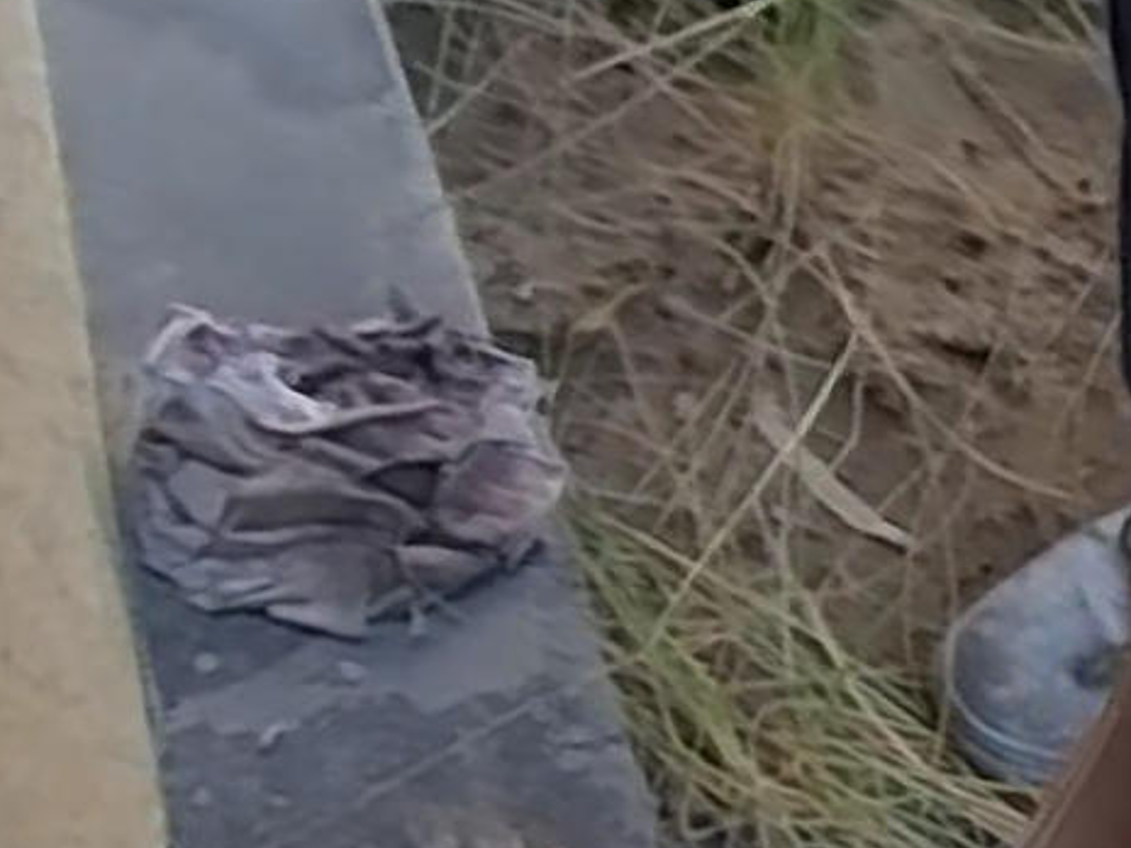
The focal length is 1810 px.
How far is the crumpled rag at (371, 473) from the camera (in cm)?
65.3
